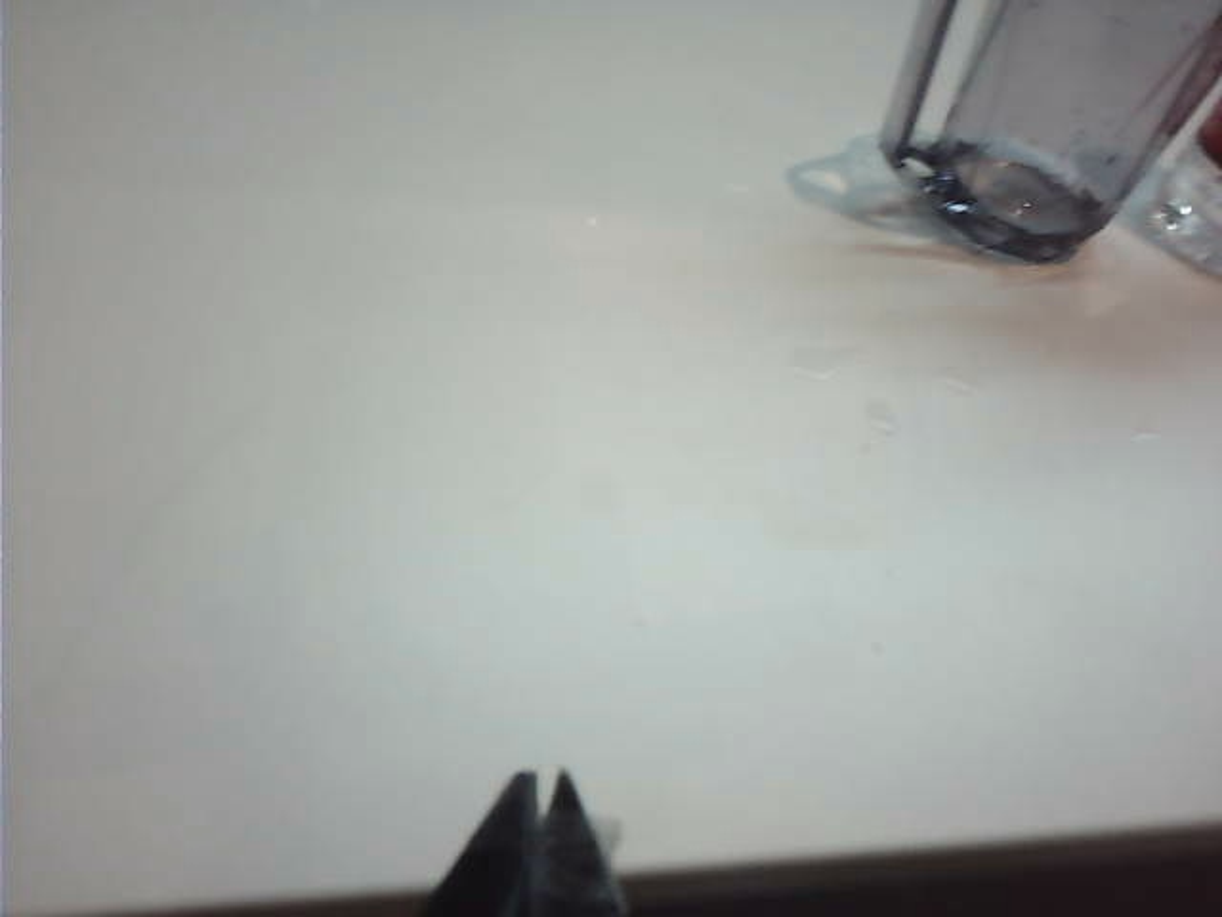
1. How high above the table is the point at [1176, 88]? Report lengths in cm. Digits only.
7.4
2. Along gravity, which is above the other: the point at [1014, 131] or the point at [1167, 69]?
point at [1167, 69]
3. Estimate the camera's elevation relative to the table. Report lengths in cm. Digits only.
18.9
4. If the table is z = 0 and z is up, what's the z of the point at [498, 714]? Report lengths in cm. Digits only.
0.0
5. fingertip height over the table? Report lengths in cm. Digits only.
9.1
